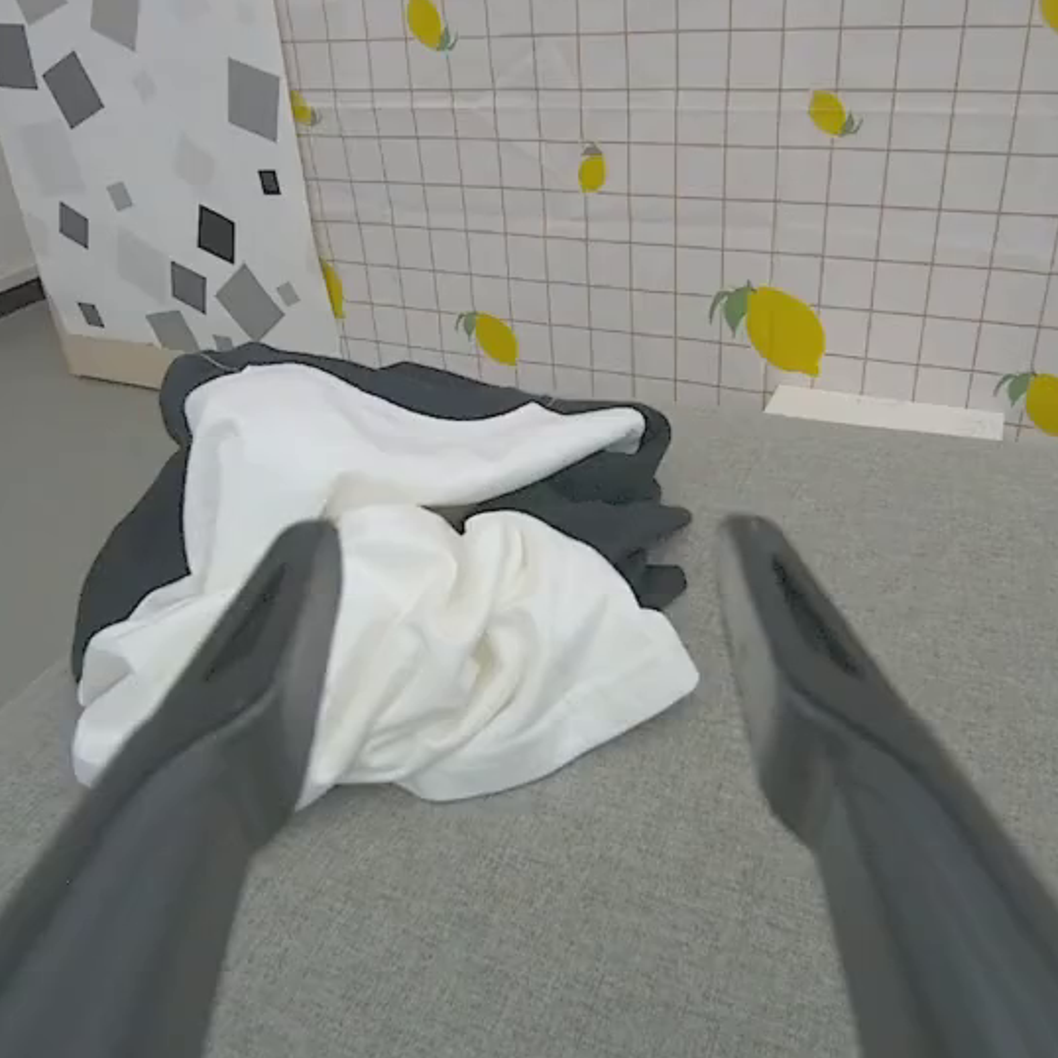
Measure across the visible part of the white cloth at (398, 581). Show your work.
Physical span ≈ 13.4 cm
Endpoints: (377, 781), (416, 413)
Span in the image = √((416 − 377)² + (781 − 413)²) = 370 px
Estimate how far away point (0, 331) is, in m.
1.896
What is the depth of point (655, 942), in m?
0.251
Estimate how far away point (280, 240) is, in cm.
126.9
